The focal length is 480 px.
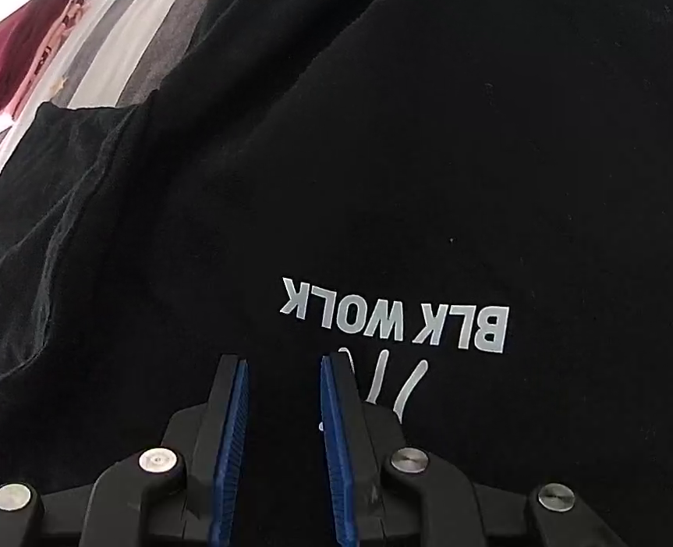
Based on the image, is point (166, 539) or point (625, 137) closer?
point (166, 539)

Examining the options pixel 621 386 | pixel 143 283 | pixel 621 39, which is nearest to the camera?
pixel 621 386

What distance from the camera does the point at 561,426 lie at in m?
0.098

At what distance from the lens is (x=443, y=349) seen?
117 mm

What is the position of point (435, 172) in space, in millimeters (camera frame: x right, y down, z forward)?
(28, -28, 130)

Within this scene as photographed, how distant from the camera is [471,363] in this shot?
0.371ft

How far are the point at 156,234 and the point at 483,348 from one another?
0.117m

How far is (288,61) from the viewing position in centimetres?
17.2

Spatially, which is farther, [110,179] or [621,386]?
[110,179]

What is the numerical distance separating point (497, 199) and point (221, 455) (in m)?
0.092

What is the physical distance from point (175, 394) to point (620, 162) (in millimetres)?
145

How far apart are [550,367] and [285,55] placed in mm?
144

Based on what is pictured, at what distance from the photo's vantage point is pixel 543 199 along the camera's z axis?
11.7 cm

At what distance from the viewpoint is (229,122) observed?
0.560 ft

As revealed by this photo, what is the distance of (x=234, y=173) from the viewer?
15.5 centimetres

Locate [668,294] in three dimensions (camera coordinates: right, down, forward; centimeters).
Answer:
(8.0, 0.6, 9.5)

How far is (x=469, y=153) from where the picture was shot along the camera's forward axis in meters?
0.128

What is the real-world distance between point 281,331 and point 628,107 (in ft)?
0.392

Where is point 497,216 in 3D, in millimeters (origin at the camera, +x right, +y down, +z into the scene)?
(43, -14, 121)

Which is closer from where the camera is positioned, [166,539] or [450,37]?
[166,539]

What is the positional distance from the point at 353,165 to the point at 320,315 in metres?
0.045

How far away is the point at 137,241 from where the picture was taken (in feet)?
0.542

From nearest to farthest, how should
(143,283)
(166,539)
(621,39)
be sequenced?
(166,539) < (621,39) < (143,283)
